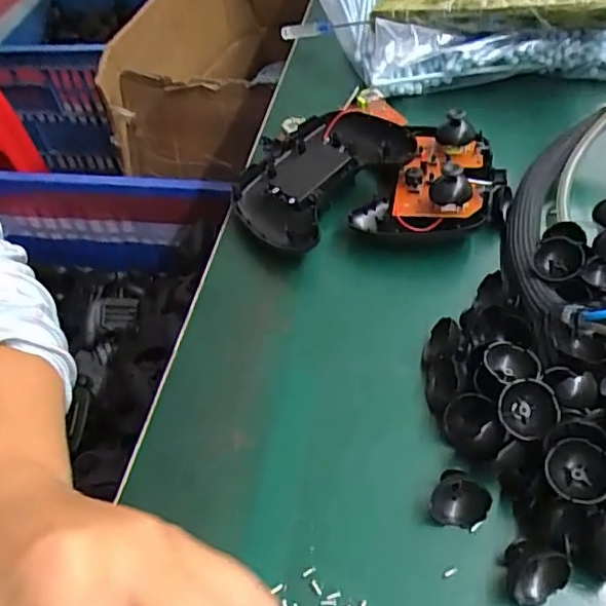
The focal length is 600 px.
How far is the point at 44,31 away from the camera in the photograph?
2.23 metres

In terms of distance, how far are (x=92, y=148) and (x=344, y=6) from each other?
115.6 cm

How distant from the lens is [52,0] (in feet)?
7.34

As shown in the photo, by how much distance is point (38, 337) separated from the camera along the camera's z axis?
29.4 centimetres

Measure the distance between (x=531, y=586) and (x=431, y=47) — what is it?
1.346 ft

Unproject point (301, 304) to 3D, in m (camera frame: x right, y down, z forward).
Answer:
(-0.001, 0.001, 0.372)

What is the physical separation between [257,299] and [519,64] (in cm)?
31.2

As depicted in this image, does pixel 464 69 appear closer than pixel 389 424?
No

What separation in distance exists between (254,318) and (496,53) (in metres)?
0.30

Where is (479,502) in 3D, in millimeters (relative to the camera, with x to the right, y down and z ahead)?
(80, 91, 272)

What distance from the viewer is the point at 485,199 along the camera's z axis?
38.4 centimetres

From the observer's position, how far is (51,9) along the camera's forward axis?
2.23 metres

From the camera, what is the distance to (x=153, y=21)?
1.60 metres

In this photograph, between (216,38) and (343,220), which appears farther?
(216,38)

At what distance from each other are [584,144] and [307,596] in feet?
1.14

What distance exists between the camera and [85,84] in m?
1.49

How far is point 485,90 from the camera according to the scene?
0.52 metres

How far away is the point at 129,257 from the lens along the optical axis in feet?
3.79

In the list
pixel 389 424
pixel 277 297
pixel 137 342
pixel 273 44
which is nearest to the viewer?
pixel 389 424

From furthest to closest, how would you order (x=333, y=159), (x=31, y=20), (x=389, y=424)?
(x=31, y=20) > (x=333, y=159) > (x=389, y=424)

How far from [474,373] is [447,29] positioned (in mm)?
323

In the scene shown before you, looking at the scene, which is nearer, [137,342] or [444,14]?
[444,14]

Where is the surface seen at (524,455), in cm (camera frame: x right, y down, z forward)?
(10.3, 7.1, 27.8)
